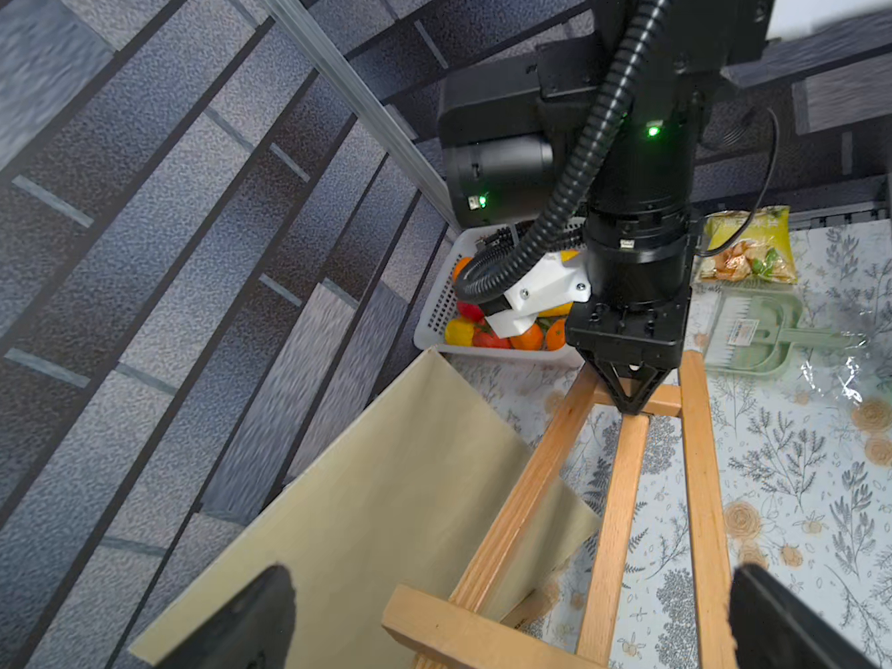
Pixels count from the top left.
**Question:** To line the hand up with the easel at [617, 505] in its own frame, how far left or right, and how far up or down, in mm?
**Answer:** right: 75 mm, then down: 152 mm

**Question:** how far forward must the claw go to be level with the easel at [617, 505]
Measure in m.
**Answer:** 0.160 m

